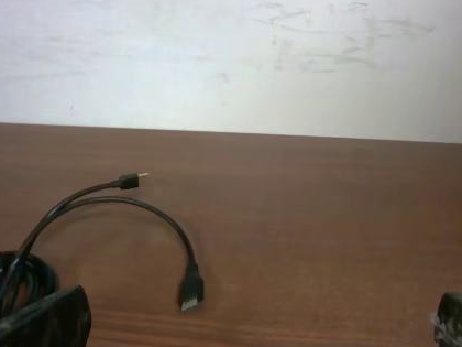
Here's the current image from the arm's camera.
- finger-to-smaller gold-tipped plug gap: 15.6 inches
